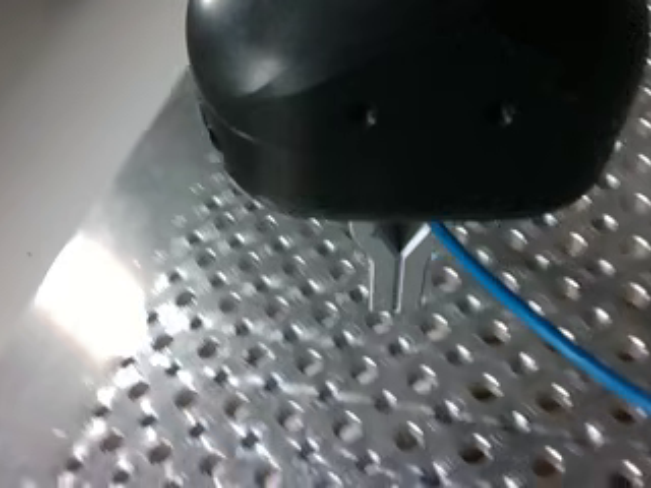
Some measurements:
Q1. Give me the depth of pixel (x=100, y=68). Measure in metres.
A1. About 1.809 metres.

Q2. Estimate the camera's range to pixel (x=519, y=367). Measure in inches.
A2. I'd say 7.6 inches.

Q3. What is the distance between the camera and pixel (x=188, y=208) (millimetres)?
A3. Estimated at 282 millimetres.

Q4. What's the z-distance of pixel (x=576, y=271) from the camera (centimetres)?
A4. About 20.9 centimetres from the camera.

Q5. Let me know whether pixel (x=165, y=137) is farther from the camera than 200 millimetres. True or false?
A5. true

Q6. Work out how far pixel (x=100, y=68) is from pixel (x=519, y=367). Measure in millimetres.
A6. That's roughly 1842 millimetres.

